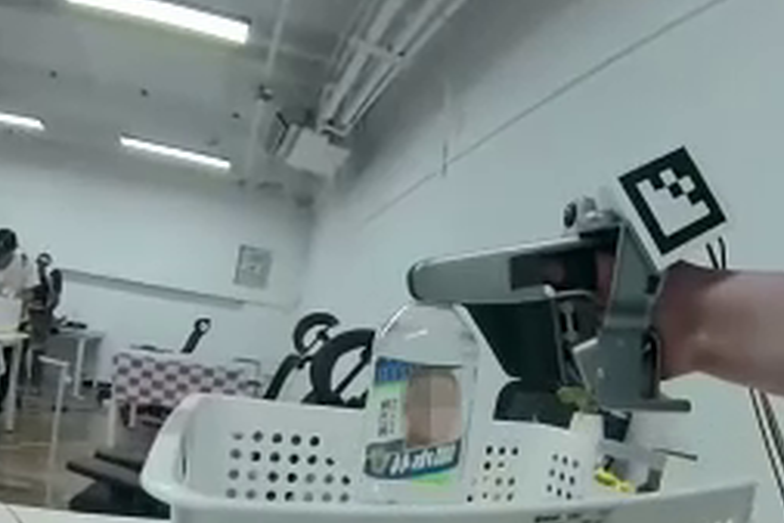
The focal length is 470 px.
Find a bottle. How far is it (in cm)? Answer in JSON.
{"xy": [416, 406], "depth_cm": 25.5}
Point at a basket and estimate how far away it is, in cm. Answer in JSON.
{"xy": [258, 481], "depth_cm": 35.7}
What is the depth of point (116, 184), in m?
4.998
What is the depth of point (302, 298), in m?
6.152
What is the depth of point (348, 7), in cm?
323.2
